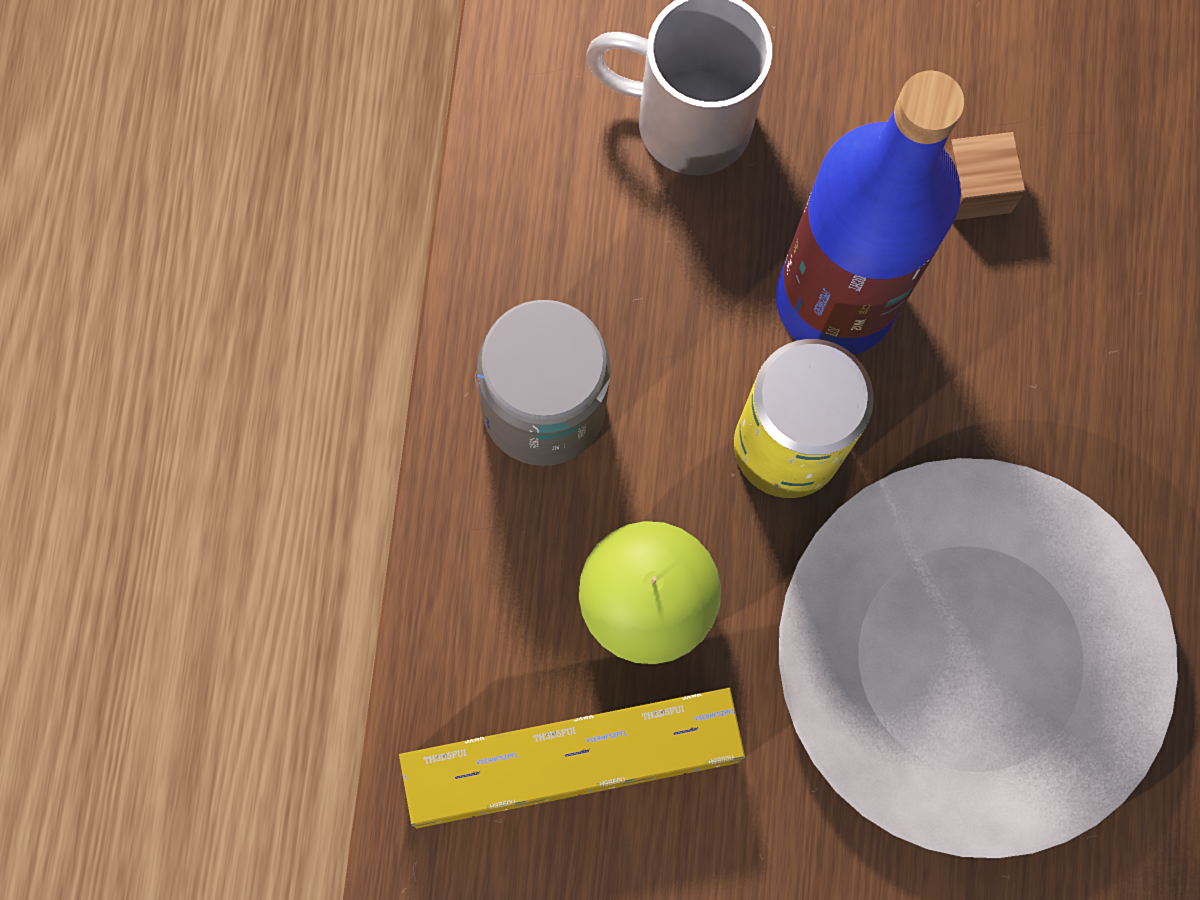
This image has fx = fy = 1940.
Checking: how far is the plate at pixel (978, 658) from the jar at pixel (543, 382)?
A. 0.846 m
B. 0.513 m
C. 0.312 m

C

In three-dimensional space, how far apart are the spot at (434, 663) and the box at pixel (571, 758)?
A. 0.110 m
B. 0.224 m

A

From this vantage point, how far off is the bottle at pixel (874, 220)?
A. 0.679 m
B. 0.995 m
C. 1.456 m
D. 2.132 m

B

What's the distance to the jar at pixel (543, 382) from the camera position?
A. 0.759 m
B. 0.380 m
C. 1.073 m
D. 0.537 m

C

